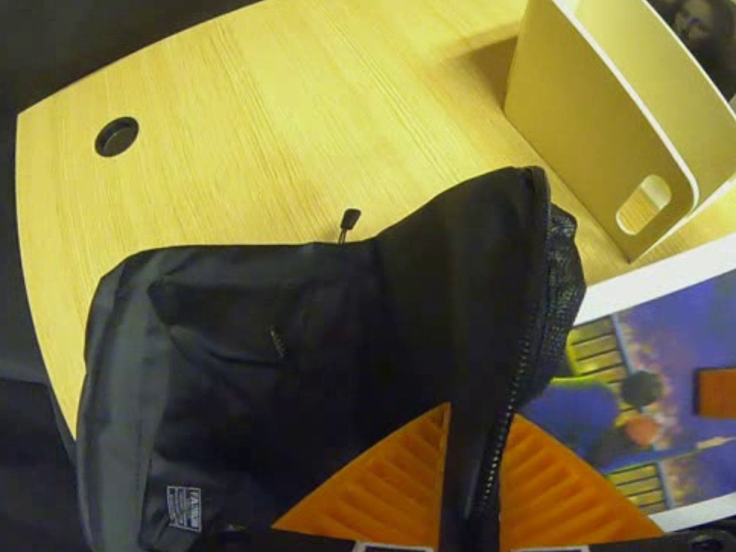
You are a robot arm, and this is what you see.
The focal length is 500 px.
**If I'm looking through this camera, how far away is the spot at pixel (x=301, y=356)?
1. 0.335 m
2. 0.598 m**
1

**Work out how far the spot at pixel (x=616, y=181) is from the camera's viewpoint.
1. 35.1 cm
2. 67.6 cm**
1

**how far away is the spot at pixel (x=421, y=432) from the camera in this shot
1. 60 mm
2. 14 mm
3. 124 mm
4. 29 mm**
3

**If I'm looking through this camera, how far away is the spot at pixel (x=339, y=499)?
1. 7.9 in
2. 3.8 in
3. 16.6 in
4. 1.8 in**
2

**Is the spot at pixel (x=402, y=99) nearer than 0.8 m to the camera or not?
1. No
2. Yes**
2

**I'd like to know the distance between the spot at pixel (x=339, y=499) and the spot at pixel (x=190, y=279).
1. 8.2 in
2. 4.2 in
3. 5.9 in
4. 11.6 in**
4

